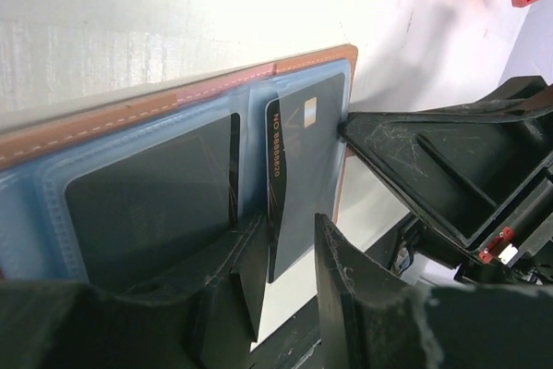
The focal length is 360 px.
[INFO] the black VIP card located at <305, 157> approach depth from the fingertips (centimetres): 2.4
